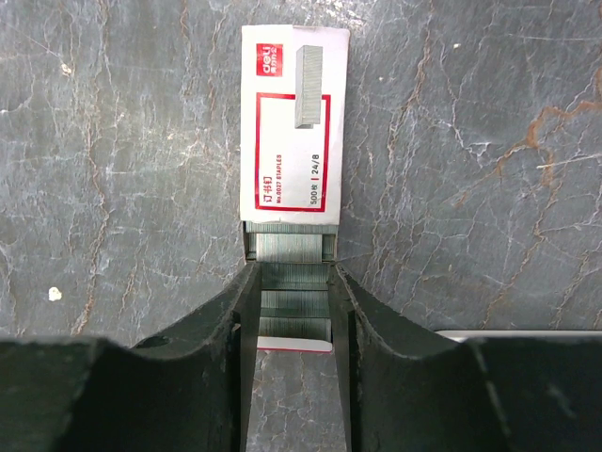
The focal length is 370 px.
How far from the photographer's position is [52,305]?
17.0 cm

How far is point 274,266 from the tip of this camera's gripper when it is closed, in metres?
0.009

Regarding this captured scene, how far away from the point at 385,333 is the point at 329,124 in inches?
3.06

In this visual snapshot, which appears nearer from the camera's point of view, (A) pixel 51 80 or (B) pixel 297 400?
(A) pixel 51 80

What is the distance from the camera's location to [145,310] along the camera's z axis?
0.552 feet

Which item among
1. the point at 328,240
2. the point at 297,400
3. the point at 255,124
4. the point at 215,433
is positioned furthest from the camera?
the point at 297,400

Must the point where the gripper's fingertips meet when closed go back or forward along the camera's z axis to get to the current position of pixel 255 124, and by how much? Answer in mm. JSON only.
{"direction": "back", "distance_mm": 20}

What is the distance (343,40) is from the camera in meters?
0.120

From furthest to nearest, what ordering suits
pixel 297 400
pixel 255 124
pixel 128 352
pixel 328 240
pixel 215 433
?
pixel 297 400 → pixel 328 240 → pixel 255 124 → pixel 215 433 → pixel 128 352

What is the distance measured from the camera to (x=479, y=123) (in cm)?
14.1

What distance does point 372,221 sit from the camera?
0.501 ft

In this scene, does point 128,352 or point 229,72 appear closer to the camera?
point 128,352

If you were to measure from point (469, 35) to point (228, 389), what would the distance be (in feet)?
0.465

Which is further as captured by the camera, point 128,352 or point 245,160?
point 245,160

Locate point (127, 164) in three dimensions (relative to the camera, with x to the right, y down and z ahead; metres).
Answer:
(-0.071, -0.026, 0.151)

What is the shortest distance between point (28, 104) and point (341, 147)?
127mm

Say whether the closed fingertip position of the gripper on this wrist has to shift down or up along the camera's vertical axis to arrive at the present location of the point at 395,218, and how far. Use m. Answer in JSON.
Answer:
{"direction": "up", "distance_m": 0.021}

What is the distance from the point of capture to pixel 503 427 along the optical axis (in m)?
0.035

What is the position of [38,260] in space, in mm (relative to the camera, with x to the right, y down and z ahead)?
(-118, 15, 164)

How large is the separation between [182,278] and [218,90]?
0.266 feet

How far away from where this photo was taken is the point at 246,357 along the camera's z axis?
11.6 centimetres

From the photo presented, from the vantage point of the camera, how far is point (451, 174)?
0.480 ft

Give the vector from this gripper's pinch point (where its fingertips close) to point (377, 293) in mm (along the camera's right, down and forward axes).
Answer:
(37, 11, 12)

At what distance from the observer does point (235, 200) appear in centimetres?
15.3

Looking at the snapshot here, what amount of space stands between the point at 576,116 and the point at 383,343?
0.129 meters

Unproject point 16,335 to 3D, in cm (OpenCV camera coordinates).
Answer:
(-13.6, 5.3, 17.5)

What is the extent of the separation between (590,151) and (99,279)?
212 mm
